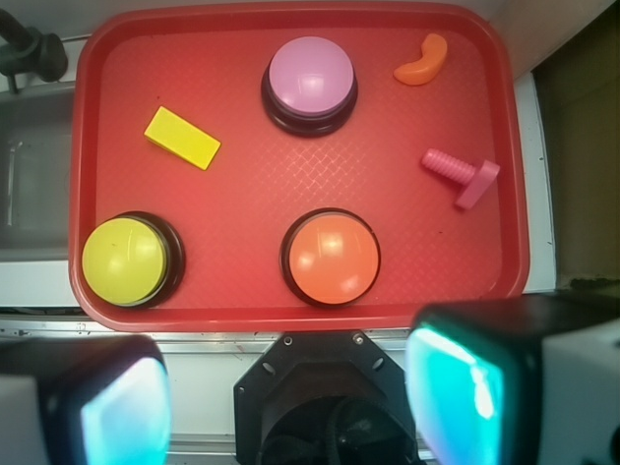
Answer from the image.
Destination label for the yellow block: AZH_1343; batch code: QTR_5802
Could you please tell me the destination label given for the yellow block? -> The destination label for the yellow block is AZH_1343.
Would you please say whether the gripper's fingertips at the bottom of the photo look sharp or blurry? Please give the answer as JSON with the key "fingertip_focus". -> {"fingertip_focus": "blurry"}
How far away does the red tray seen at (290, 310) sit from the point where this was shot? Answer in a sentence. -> The camera is 29.0 centimetres from the red tray seen at (290, 310).
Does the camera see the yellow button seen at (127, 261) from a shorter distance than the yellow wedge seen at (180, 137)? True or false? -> true
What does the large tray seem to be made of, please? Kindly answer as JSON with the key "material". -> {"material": "plastic"}
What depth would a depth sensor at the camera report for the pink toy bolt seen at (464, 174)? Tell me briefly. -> 29.6 centimetres or so.
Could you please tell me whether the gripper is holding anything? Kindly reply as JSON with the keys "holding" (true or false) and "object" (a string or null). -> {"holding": false, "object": null}
